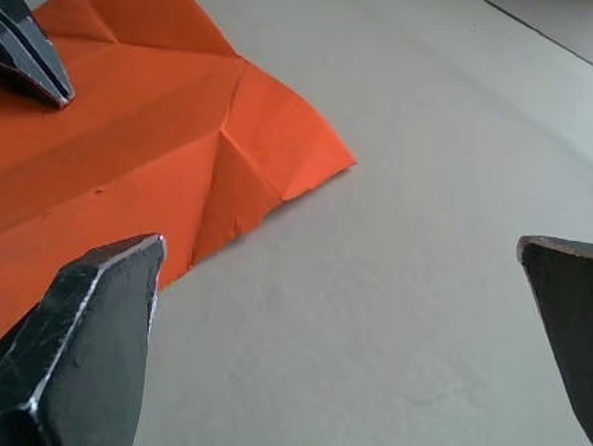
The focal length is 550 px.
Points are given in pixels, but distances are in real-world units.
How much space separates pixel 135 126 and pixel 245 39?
2.71 inches

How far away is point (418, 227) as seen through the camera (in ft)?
0.60

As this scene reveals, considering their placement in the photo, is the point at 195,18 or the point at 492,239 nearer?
the point at 492,239

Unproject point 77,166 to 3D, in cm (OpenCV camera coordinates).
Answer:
(-7.2, -1.9, 17.9)

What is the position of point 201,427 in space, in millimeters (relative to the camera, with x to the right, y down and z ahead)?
(-24, 51, 141)

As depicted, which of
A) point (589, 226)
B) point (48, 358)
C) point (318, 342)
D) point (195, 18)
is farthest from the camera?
point (195, 18)

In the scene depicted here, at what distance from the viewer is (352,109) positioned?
212 millimetres

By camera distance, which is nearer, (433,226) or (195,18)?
(433,226)

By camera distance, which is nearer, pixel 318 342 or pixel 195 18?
pixel 318 342

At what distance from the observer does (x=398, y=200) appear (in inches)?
7.41

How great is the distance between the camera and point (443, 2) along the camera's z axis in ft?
0.84

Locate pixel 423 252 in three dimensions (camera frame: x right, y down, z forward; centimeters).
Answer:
(4.1, 0.9, 17.6)

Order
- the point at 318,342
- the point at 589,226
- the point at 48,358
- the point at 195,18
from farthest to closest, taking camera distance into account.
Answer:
1. the point at 195,18
2. the point at 589,226
3. the point at 318,342
4. the point at 48,358

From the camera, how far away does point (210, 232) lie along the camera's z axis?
173 mm

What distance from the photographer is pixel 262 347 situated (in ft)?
0.51

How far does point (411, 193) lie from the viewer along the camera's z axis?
0.19 meters

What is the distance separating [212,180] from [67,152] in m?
0.05

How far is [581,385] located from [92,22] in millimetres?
220

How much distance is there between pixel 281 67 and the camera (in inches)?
8.77

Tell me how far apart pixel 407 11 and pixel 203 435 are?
20.2cm

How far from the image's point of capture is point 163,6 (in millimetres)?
228

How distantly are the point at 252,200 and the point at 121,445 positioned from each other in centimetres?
10.6

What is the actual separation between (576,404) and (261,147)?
129 millimetres
